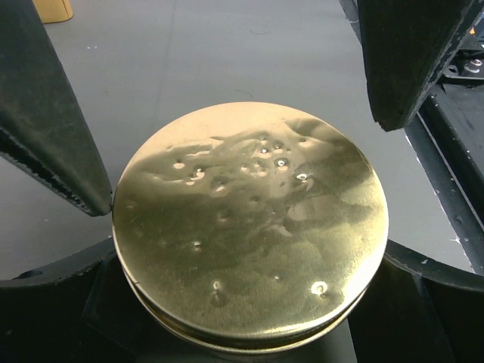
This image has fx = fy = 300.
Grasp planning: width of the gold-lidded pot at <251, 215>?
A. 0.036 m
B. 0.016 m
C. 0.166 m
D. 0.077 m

D. 0.077 m

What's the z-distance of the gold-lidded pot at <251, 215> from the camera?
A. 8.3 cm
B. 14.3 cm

A. 8.3 cm

